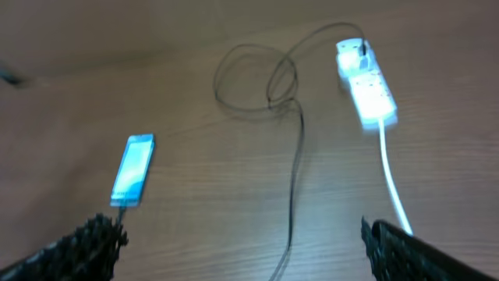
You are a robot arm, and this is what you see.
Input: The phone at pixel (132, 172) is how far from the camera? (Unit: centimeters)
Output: 57.7 cm
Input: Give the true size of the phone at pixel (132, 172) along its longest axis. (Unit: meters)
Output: 0.171 m
